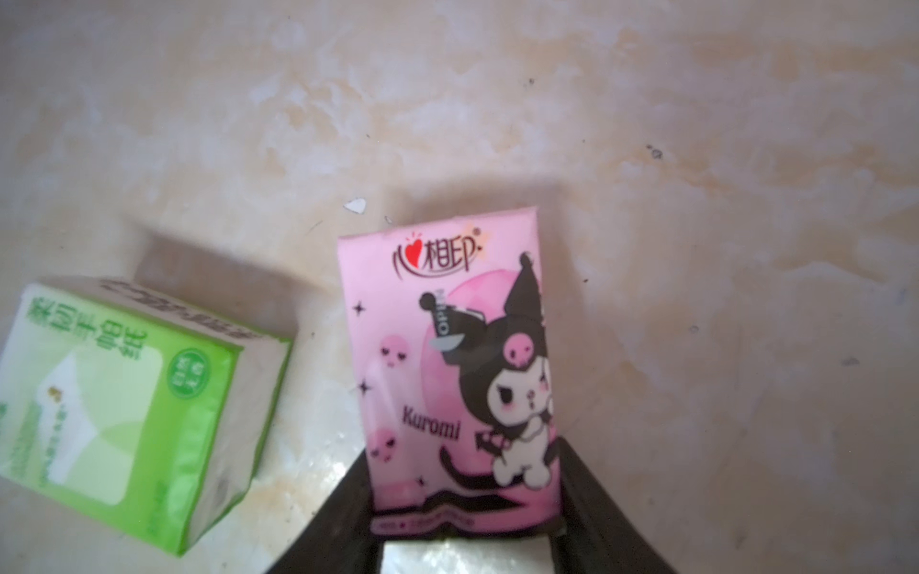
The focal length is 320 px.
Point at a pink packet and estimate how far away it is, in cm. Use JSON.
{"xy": [448, 372], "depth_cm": 7.1}
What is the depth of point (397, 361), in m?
0.073
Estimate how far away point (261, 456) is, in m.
0.105
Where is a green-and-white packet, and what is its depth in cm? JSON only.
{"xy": [115, 412], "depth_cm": 8.5}
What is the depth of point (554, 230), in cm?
10.1
